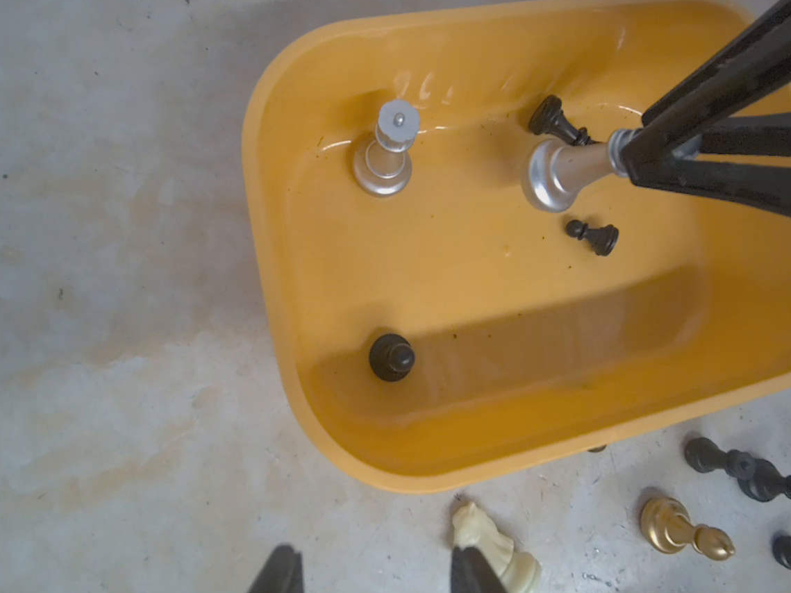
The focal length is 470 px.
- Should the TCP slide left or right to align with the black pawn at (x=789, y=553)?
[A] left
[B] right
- [B] right
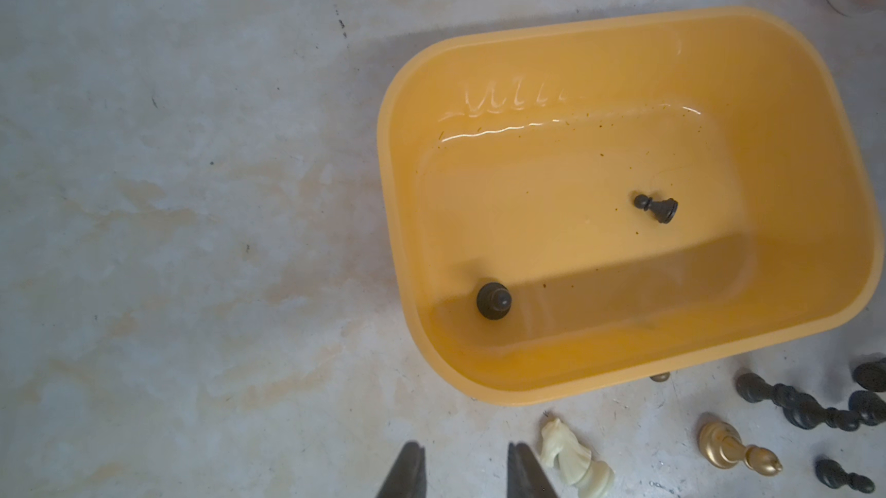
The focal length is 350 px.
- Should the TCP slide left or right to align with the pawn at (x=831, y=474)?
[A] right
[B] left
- [A] right
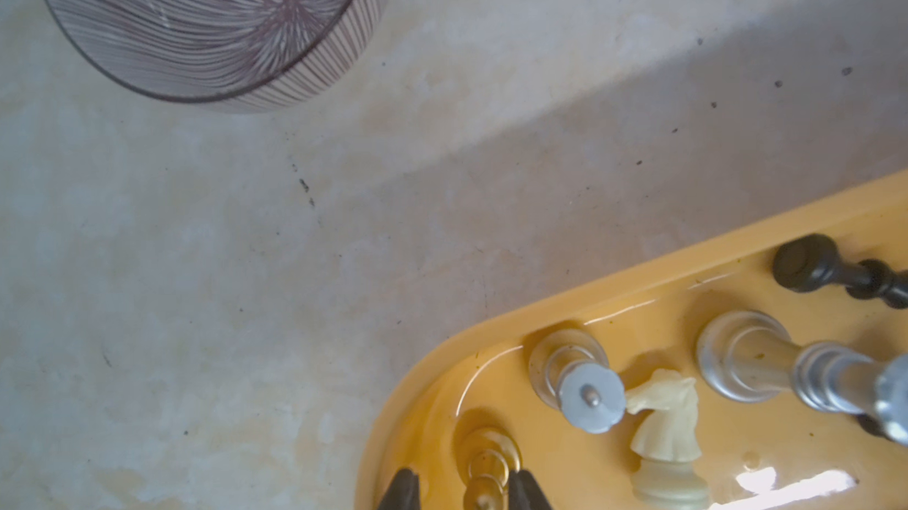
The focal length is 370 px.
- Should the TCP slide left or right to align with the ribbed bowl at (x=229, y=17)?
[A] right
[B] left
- [B] left
